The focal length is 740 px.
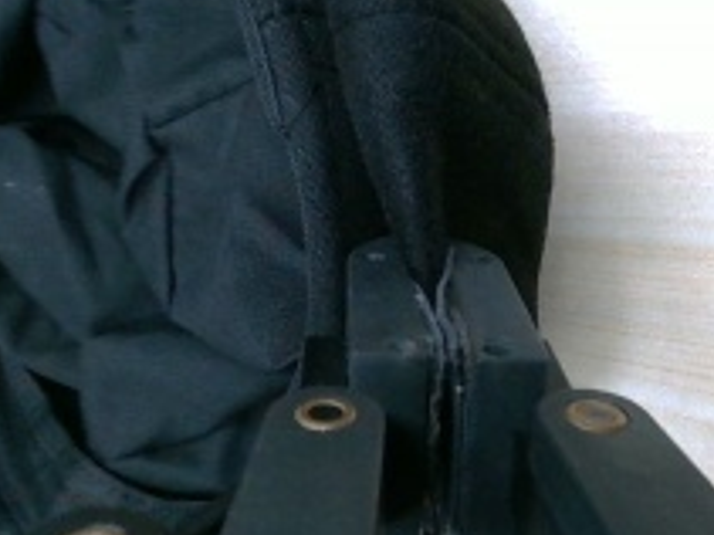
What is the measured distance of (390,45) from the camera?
4.09 inches

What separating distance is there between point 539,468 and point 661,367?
4.59 inches

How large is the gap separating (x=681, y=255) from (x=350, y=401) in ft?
0.41

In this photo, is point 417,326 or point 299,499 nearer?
point 299,499

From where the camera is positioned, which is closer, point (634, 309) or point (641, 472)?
point (641, 472)

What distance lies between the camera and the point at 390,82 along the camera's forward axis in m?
0.10

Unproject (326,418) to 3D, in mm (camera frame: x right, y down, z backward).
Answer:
(-3, 16, -76)

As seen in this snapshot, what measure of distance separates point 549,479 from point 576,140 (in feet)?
0.42

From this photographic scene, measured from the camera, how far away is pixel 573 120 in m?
0.18

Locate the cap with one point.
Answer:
(197, 184)

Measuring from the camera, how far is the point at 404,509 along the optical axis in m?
0.09

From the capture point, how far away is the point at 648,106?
17.6 centimetres

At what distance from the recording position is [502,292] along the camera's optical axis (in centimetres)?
9.4

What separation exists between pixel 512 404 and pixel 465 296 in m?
0.02

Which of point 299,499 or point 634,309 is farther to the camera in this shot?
point 634,309

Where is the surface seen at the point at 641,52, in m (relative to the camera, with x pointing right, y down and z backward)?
(0.069, -0.052, -0.176)

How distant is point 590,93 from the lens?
0.18m

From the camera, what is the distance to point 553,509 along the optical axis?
6.9 centimetres
